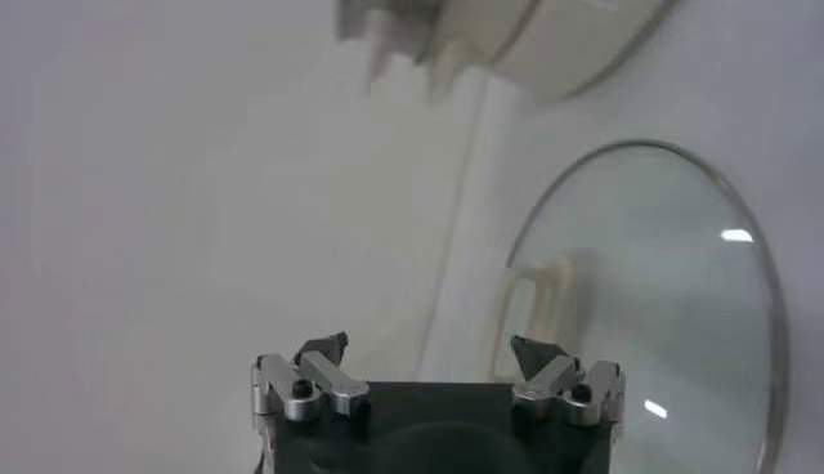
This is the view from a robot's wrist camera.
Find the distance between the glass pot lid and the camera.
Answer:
The glass pot lid sits 26.2 centimetres from the camera.
